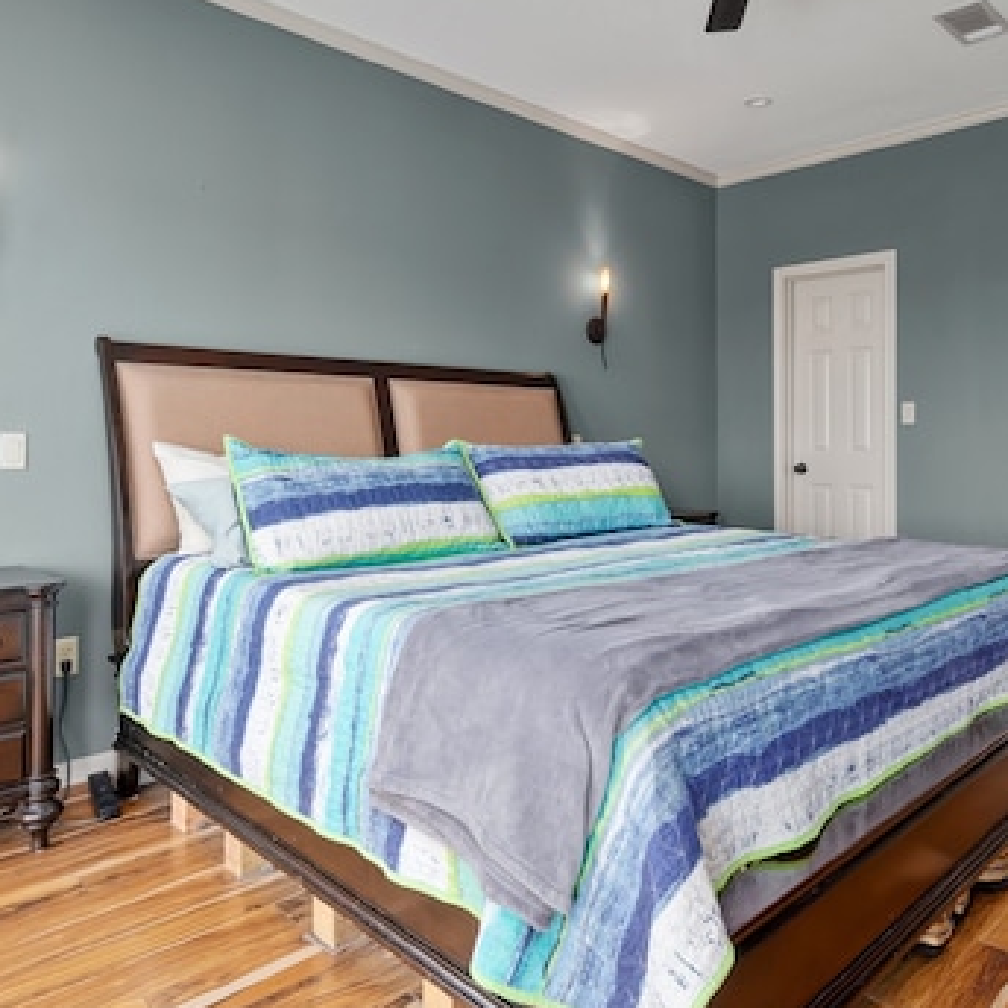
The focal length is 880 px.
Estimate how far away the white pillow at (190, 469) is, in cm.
275.2
